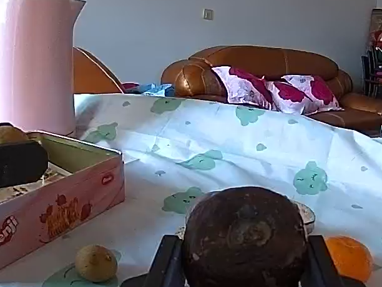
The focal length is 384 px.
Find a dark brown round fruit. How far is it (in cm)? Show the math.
Pixel: (245, 258)
Edges: (183, 254), (308, 243)
Size in the image = sqrt((308 - 183)^2 + (254 - 243)^2) = 125 px
True size ≈ 3.6 cm
Depth = focal length * true size / size in the image = 384 * 3.6 / 125 = 11.1 cm
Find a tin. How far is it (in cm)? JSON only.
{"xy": [36, 217], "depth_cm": 26.3}
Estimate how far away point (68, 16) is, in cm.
48.6
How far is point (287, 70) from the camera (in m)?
3.342
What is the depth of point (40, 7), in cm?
44.4
